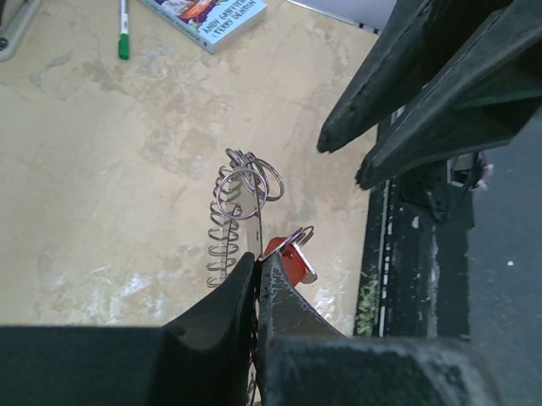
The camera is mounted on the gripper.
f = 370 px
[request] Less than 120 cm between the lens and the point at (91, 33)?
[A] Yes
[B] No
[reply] A
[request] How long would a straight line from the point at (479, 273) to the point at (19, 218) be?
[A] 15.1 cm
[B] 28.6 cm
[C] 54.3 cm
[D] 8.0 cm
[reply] C
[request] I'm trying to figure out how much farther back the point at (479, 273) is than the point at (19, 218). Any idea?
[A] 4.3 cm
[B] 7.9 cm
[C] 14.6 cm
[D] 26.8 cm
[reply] B
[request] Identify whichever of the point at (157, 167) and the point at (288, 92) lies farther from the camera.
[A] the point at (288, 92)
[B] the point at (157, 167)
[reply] A
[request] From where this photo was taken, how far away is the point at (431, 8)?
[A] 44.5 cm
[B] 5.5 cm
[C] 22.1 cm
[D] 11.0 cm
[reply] D
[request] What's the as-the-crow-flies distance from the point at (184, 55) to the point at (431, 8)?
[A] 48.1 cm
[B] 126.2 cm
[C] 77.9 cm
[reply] A
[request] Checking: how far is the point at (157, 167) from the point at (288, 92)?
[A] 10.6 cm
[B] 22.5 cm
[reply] B
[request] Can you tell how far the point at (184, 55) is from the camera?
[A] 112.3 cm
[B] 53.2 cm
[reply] B
